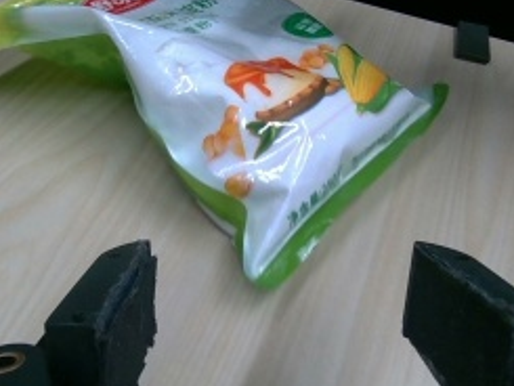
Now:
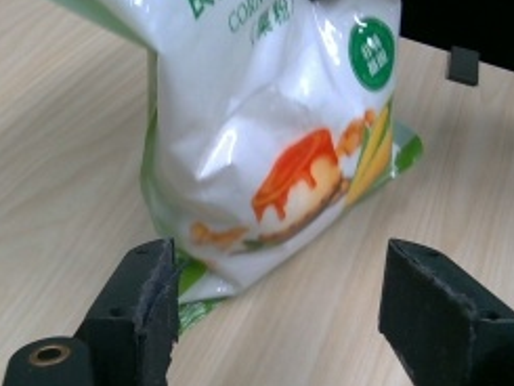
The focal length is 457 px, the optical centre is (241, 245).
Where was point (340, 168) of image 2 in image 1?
moved
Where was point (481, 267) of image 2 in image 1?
[512, 270]
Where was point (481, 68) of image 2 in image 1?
[492, 44]
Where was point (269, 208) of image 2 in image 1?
moved
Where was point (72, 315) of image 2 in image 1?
hidden
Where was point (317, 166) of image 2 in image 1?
moved
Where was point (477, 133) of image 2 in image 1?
[493, 116]
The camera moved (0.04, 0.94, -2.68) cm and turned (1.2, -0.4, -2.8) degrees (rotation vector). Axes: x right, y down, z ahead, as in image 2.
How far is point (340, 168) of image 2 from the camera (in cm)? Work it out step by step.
Match in image 1: it moved, so can't triangulate
Depth: about 17.7 cm
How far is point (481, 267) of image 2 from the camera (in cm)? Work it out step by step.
Match in image 1: (512, 270)
Lens distortion: small
Corrected for the turn = (512, 270) rotated by (-1.2, 0.4, 2.8) degrees = (515, 293)
Disparity in x = 515 - 481 = 34 px
Pixels from centre = 515 - 241 = 274 px
Depth = (focal length * move right - pixels from centre * move ahead) / disparity = (457 * 0.04 - 274 * (-2.68)) / 34 = (18.28 - (-734.32)) / 34 = 752.6 / 34 = 22.1 cm
